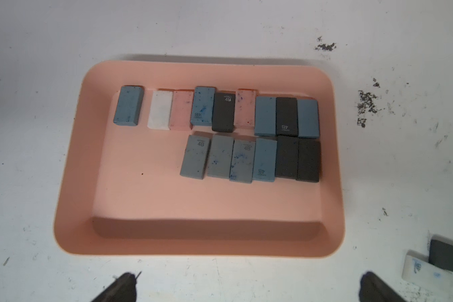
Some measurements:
Hey, quick one: which is bigger in the real world, the salmon-pink storage box at pixel <130, 209> or the black eraser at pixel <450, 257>? Format: JSON

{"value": "salmon-pink storage box"}

Using the black eraser as the anchor, say whether the salmon-pink storage box at pixel <130, 209> is right or left of it in the image. Format: JSON

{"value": "left"}

quick one: in the image, would the salmon-pink storage box at pixel <130, 209> go down or up to get to the black eraser? Format: JSON

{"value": "down"}

